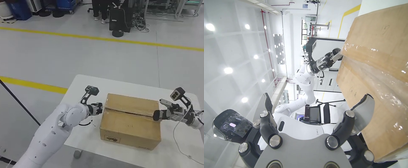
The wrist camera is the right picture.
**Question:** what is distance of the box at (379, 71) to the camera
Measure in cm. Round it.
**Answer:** I'd estimate 14 centimeters.

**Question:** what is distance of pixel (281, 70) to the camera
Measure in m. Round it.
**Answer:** It's about 6.11 meters away.

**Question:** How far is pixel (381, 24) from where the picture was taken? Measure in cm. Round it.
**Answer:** Roughly 14 centimeters from the viewpoint.

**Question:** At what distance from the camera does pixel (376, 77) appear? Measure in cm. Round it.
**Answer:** 15 centimeters or so.

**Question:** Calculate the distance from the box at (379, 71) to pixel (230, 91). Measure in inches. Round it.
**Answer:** Somewhere around 163 inches.

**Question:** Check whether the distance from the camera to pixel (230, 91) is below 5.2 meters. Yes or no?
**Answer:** yes

